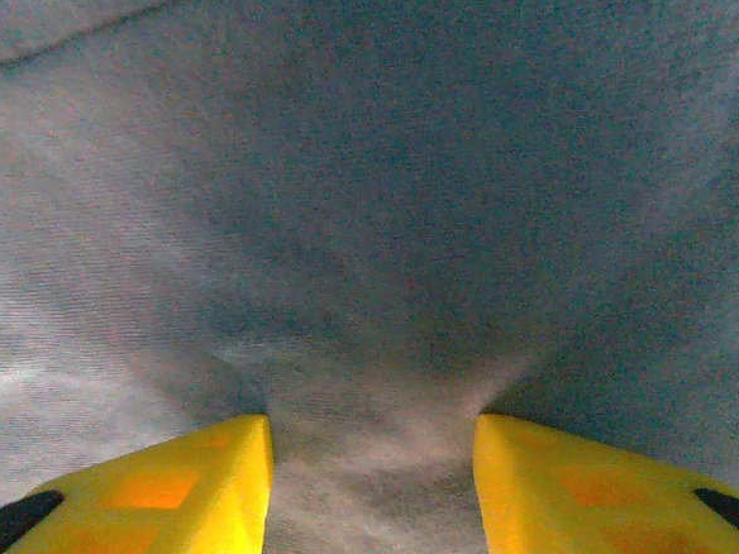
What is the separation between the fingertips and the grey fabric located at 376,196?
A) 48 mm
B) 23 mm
A
